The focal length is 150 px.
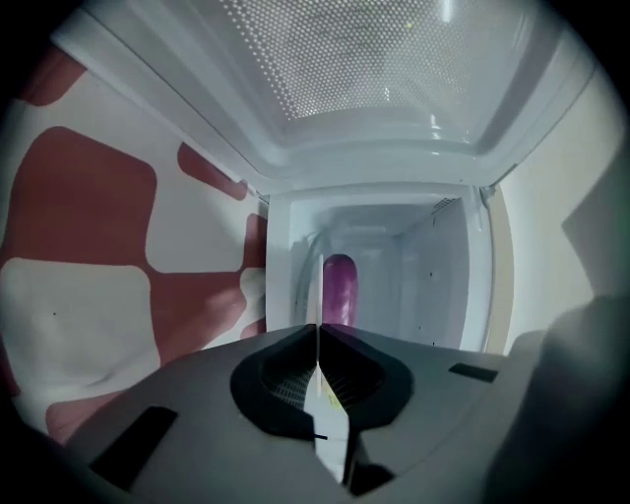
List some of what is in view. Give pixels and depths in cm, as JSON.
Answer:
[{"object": "purple eggplant", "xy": [339, 285], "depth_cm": 14.7}]

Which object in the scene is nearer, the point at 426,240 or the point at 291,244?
the point at 291,244

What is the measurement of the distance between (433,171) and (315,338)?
16.0cm

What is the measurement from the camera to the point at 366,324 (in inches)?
13.22

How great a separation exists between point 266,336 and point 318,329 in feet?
0.120

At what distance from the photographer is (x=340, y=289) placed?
0.147 m

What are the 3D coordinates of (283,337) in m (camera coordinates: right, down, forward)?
(-0.019, 0.052, 0.082)

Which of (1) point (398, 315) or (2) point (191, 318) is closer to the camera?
(2) point (191, 318)

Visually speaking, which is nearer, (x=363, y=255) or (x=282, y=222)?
(x=282, y=222)

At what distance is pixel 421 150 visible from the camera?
0.262 ft

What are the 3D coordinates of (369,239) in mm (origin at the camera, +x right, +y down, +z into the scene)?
(130, -27, 345)

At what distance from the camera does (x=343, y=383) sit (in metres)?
0.074

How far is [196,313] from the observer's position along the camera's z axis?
101mm

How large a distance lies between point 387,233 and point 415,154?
0.256 metres

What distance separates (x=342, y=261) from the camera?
0.151 meters

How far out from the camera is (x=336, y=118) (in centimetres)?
7.5

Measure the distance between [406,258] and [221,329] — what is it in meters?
0.347

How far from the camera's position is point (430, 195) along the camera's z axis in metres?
0.118
